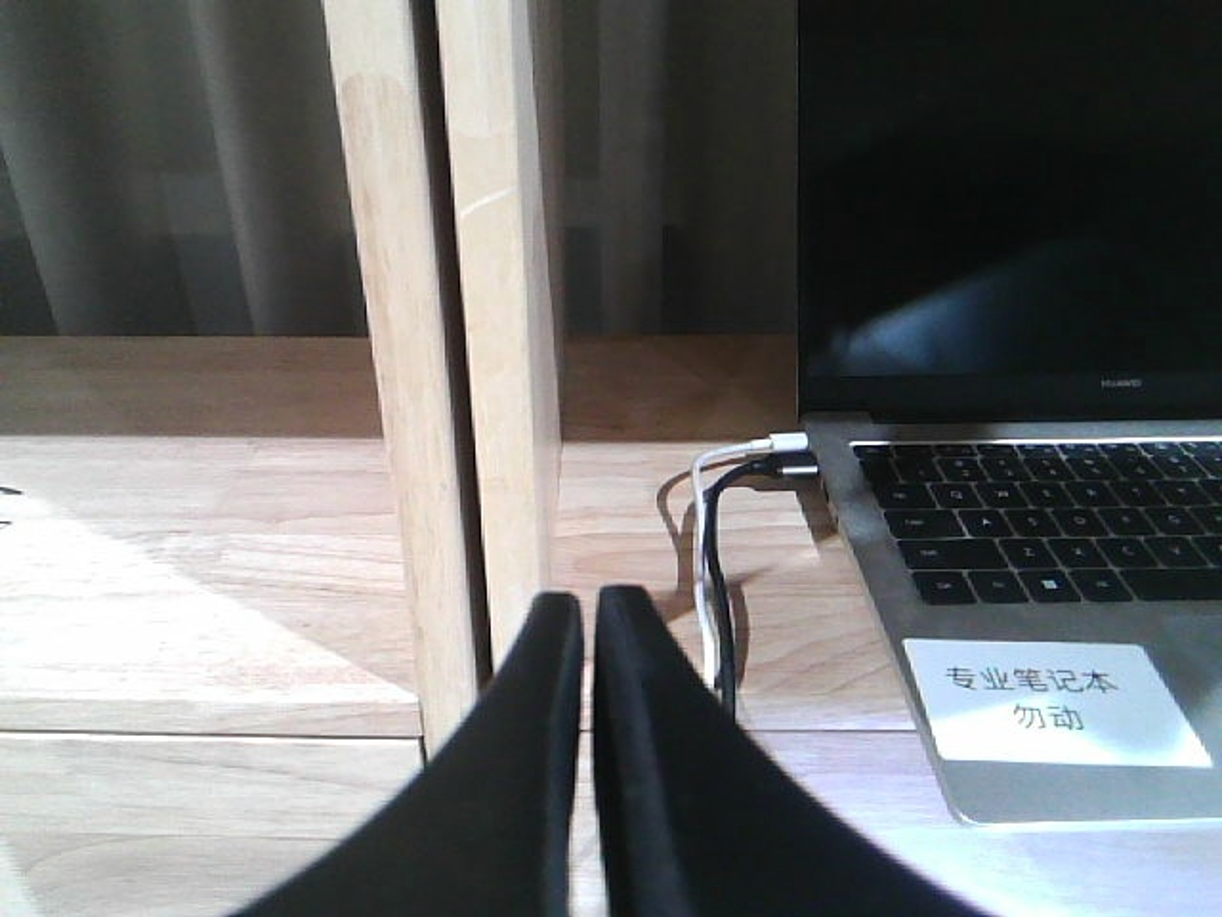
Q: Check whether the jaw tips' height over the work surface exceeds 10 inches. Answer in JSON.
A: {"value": false}
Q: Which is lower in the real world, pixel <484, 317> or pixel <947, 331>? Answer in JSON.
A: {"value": "pixel <947, 331>"}
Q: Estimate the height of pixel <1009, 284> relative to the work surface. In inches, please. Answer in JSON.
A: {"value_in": 2.8}
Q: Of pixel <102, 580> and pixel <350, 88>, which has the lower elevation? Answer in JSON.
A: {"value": "pixel <102, 580>"}
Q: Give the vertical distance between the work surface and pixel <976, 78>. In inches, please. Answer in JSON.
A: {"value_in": 6.4}
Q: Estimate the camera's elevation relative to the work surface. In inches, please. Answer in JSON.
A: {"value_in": 9.1}
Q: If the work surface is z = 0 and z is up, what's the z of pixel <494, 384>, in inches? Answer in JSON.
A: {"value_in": 4.5}
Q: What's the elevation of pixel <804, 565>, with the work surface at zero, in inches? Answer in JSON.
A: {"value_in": 0.0}
